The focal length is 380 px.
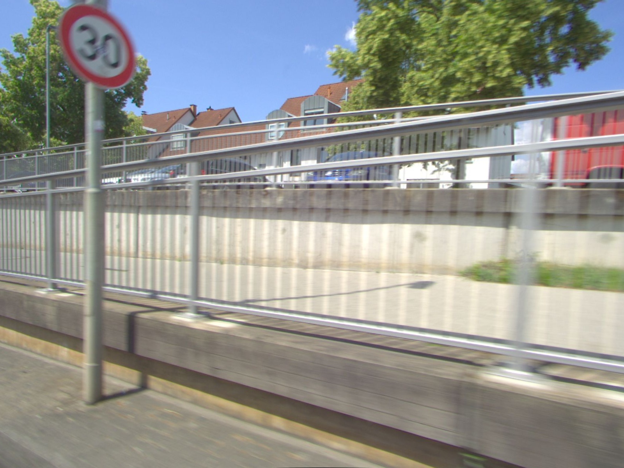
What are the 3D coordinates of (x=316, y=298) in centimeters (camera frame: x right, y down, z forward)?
(6, 70, 429)

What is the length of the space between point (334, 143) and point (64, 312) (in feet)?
11.2

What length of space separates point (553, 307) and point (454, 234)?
2.23 m

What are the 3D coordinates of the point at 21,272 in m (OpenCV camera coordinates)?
(-3.69, 0.48, 4.96)

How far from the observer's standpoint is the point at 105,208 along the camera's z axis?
325 cm

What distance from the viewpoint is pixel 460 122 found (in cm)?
199

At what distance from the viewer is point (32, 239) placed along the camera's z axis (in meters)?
4.81

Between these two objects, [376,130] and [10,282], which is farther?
[10,282]

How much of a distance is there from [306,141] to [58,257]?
350 cm

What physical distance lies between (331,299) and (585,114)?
2.99m

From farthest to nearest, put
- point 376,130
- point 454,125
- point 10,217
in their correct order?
point 10,217
point 376,130
point 454,125

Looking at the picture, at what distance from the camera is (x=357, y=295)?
4.59m

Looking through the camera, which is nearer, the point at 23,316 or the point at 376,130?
the point at 376,130

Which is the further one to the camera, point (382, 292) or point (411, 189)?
point (411, 189)

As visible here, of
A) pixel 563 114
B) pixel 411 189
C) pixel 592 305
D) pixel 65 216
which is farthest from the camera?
pixel 411 189

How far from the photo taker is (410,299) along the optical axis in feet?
14.0

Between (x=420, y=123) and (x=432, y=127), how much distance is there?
0.08 meters

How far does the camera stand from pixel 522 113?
183 cm

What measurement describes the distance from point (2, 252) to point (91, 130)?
11.1 feet

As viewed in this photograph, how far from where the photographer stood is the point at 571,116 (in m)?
1.76

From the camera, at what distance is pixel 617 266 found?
5.07 meters

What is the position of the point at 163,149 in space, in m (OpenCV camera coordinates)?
(-3.48, -1.91, 9.13)

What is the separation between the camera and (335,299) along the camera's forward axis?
4.24 meters
